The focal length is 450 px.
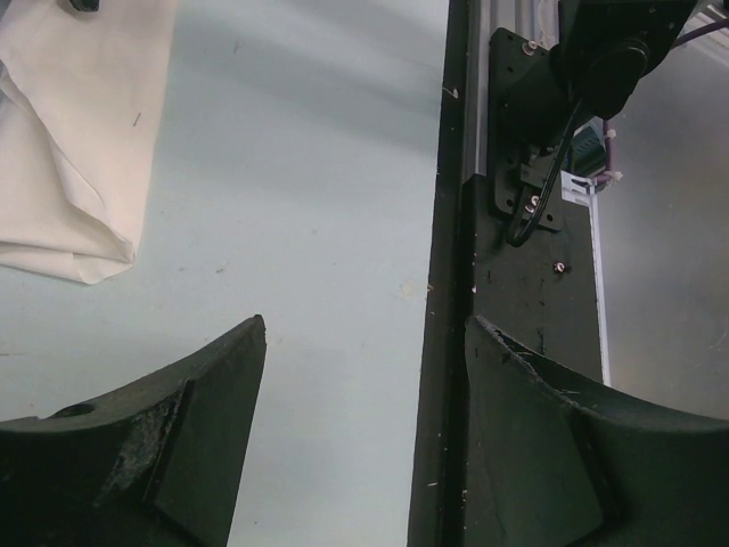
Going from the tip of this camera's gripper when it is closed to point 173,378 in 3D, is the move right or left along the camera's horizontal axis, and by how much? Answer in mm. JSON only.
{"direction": "left", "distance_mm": 39}

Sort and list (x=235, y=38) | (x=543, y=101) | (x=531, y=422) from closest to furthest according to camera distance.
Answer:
(x=531, y=422), (x=235, y=38), (x=543, y=101)

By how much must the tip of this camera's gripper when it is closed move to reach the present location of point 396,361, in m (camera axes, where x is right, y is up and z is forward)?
(0.020, -0.036, 0.135)

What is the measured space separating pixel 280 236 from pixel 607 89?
9.38 inches

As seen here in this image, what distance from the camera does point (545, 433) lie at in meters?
0.084

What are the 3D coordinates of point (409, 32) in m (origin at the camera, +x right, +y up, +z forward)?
(0.035, 0.211, 0.382)

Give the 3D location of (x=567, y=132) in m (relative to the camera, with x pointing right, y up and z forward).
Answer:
(0.151, 0.109, 0.334)

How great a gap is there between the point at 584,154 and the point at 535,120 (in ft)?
0.327

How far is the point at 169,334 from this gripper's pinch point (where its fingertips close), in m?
0.138

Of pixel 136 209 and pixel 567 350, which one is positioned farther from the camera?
pixel 567 350

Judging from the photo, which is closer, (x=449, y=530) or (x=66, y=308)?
(x=66, y=308)

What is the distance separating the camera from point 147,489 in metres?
0.073

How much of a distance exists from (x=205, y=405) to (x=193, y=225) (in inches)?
7.30

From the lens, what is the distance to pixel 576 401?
8.0 centimetres

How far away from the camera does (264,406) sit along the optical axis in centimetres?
24.6

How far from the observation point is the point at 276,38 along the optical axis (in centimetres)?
32.5

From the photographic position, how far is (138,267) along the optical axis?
241 mm

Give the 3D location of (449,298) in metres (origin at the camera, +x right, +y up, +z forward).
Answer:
(0.059, -0.015, 0.326)

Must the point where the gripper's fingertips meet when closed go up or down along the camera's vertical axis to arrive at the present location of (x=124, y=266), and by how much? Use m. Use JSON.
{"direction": "up", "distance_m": 0.024}

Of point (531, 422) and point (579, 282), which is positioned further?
point (579, 282)

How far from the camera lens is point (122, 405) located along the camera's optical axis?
7.9 centimetres

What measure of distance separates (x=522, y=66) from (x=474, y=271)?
21.4cm

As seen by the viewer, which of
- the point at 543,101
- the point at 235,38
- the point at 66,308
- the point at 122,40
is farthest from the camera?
the point at 543,101

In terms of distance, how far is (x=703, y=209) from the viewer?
1.526ft

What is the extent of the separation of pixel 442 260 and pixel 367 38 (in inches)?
7.59

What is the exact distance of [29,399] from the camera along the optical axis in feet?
0.678

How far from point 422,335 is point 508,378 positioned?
19.2 centimetres
